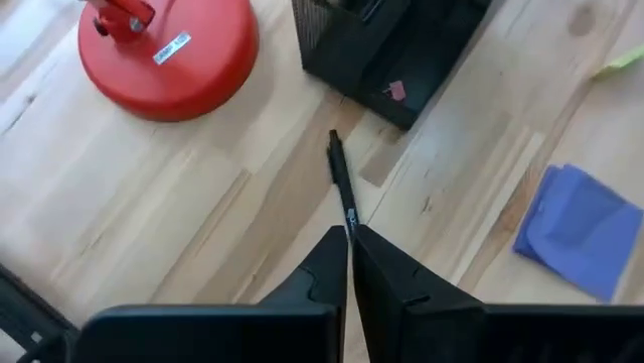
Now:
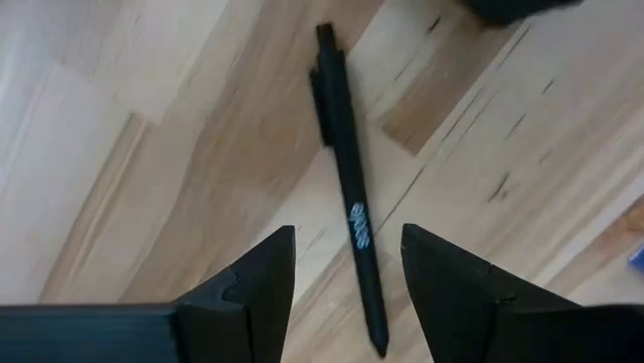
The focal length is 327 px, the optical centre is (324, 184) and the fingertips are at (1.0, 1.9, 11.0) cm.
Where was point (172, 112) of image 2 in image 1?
[262, 168]
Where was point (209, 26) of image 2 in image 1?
[284, 132]
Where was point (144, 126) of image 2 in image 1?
[247, 175]
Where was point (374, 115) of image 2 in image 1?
[357, 169]
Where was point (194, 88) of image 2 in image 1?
[274, 157]
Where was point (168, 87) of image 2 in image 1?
[262, 156]
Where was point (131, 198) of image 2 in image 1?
[233, 211]
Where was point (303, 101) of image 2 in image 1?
[323, 163]
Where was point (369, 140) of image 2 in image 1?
[355, 181]
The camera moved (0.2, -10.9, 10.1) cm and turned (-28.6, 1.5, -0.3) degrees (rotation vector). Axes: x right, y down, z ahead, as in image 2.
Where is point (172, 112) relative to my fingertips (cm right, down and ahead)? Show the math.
Match in image 1: (262, 168)
Lens distortion: small
With the camera's turn undone = (262, 168) rotated by (28.6, -1.5, 0.3) degrees = (242, -17)
Disparity in y = -17 − 112 = -129 px
Pixels from centre = -17 − 184 = -201 px
Depth = (focal length × move down − pixels from centre × move ahead) / disparity = (327 × (-10.9) − (-201) × 10.1) / (-129) = (-3564.3 − (-2030.1)) / (-129) = -1534.2 / (-129) = 11.9 cm
Right of the camera = (x − centre x) × depth / focal length = (172 − 324) × 11.9 / 327 = -5.5 cm
Down from the camera = (y − centre y) × depth / focal length = (112 − 184) × 11.9 / 327 = -2.6 cm
From the fingertips = (right, down, depth) − fingertips = (-5.5, -2.6, 11.9) − (1.0, 1.9, 11.0) = (-6.5, -4.5, 0.9) cm
Between the fingers? no
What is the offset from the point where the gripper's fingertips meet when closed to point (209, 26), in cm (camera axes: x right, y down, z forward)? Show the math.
Match in image 1: (284, 132)
Lens distortion: small
With the camera's turn undone = (284, 132) rotated by (28.6, -1.5, 0.3) degrees = (265, -69)
Disparity in y = -69 − 26 = -95 px
Pixels from centre = -69 − 184 = -253 px
Depth = (focal length × move down − pixels from centre × move ahead) / disparity = (327 × (-10.9) − (-253) × 10.1) / (-95) = (-3564.3 − (-2555.3)) / (-95) = -1009 / (-95) = 10.6 cm
Right of the camera = (x − centre x) × depth / focal length = (209 − 324) × 10.6 / 327 = -3.7 cm
Down from the camera = (y − centre y) × depth / focal length = (26 − 184) × 10.6 / 327 = -5.1 cm
From the fingertips = (right, down, depth) − fingertips = (-3.7, -5.1, 10.6) − (1.0, 1.9, 11.0) = (-4.7, -7.0, -0.4) cm
Between the fingers? no
